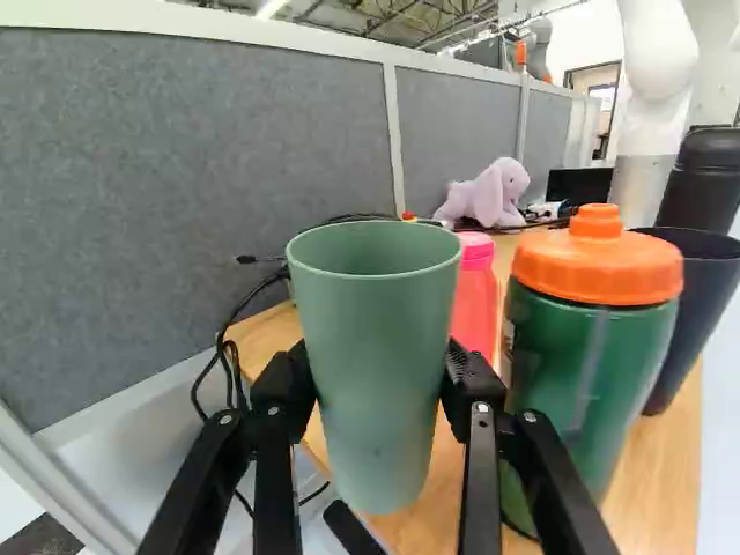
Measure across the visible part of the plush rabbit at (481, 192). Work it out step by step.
Actual size ~ 21.9 cm
Edges: (446, 192), (524, 192)
Size in the image = 524 - 446 = 78 px
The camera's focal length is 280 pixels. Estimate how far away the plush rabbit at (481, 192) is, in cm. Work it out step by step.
Depth = focal length * actual size / size in the image = 280 * 21.9 / 78 = 78.6 cm
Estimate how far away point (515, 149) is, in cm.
122.8
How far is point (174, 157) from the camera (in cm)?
41.9
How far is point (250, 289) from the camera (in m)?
0.547
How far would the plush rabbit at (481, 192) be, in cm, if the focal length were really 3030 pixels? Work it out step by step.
Depth = focal length * actual size / size in the image = 3030 * 21.9 / 78 = 850.7 cm
